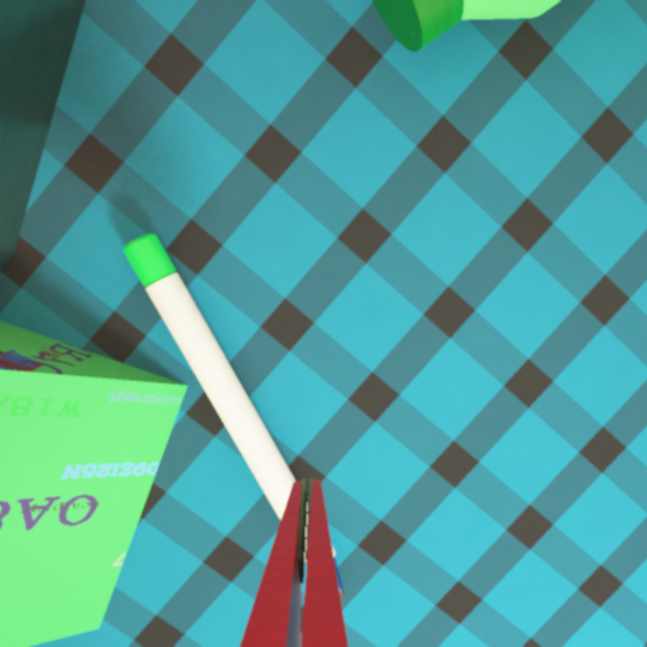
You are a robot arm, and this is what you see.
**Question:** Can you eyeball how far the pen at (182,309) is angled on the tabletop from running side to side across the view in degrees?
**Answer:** 63

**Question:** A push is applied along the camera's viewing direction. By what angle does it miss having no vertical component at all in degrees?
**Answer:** 80

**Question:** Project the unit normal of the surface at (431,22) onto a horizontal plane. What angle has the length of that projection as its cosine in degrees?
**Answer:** 34

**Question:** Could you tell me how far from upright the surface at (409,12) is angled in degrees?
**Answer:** 0

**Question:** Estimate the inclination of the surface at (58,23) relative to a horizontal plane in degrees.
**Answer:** 90

